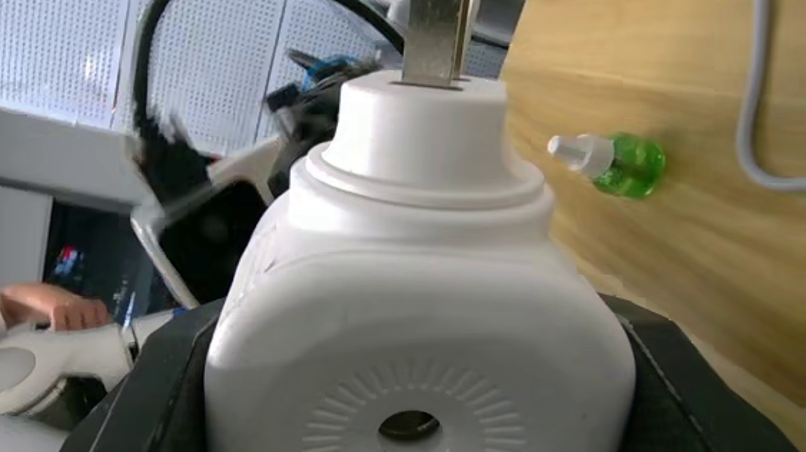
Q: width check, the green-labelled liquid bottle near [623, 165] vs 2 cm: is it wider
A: yes
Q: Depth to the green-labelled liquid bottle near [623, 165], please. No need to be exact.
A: roughly 39 cm
